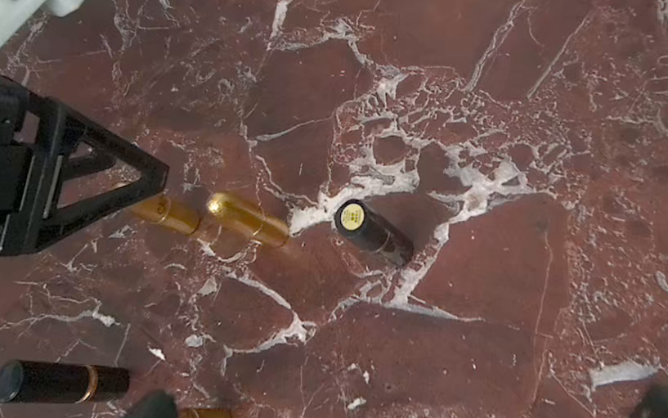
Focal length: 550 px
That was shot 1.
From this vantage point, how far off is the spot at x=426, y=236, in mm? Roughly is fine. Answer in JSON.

{"answer_mm": 347}

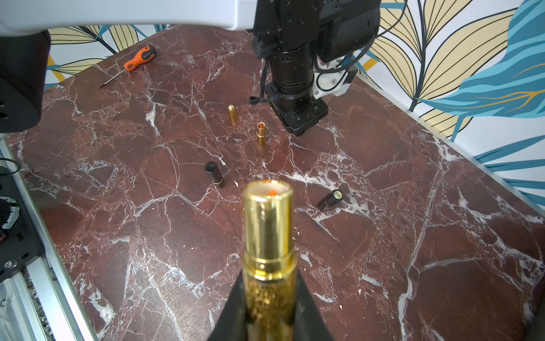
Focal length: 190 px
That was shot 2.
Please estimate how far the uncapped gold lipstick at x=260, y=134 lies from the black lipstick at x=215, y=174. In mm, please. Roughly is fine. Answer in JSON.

{"answer_mm": 121}

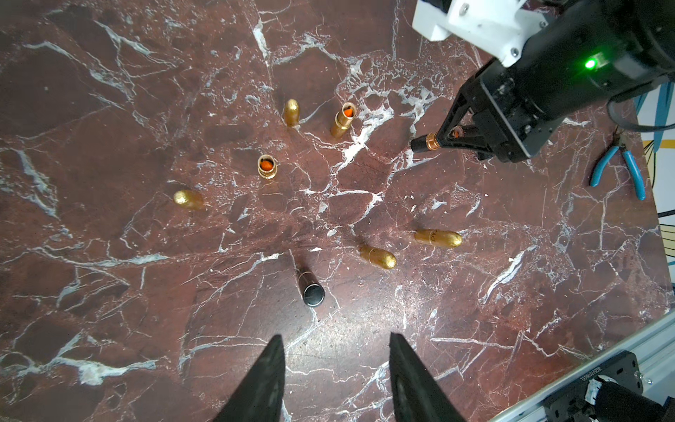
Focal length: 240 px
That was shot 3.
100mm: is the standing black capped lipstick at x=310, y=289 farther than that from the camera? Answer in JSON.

{"answer": true}

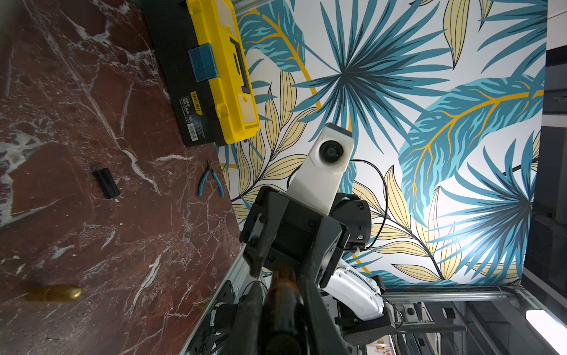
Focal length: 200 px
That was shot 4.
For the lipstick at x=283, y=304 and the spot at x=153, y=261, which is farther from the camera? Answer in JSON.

{"answer": "spot at x=153, y=261"}

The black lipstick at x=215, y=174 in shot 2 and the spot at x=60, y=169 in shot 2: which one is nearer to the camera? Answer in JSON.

{"answer": "black lipstick at x=215, y=174 in shot 2"}

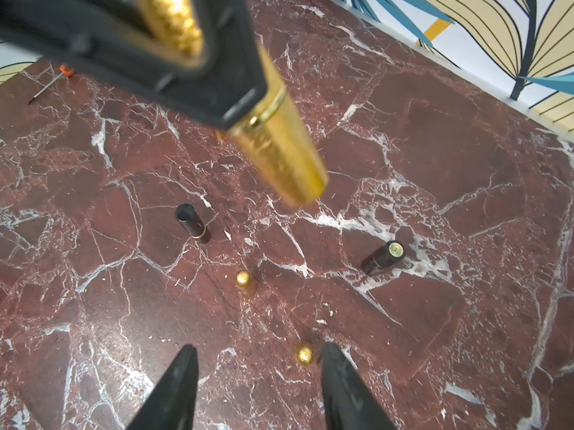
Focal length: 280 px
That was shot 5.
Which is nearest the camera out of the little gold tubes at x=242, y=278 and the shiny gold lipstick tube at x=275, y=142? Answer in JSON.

{"answer": "shiny gold lipstick tube"}

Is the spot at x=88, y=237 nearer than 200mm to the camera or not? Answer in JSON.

{"answer": false}

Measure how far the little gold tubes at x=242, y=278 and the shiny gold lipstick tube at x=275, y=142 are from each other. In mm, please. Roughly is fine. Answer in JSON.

{"answer_mm": 209}

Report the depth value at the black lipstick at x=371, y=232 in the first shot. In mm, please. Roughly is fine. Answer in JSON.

{"answer_mm": 288}

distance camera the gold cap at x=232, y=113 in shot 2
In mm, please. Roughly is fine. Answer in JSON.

{"answer_mm": 414}

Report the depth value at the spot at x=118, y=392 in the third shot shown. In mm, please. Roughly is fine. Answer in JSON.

{"answer_mm": 241}

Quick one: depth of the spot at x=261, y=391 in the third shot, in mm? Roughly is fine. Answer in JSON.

{"answer_mm": 66}

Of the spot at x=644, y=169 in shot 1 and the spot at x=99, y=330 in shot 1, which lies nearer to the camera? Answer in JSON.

{"answer": "spot at x=644, y=169 in shot 1"}

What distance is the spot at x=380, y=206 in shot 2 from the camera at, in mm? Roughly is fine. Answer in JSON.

{"answer_mm": 376}

